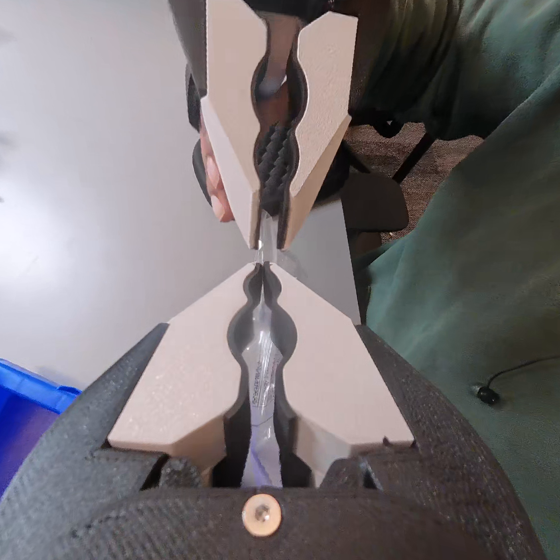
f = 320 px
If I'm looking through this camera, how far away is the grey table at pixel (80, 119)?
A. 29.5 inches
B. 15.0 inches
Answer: B. 15.0 inches
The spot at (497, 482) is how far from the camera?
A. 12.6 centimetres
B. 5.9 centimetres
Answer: B. 5.9 centimetres
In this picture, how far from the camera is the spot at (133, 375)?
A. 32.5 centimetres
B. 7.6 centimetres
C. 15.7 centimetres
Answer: B. 7.6 centimetres
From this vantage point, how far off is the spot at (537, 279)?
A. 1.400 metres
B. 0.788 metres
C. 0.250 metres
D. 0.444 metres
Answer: C. 0.250 metres
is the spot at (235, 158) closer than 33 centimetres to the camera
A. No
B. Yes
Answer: B. Yes
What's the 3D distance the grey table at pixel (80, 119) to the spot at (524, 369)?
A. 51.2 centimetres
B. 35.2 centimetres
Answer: A. 51.2 centimetres
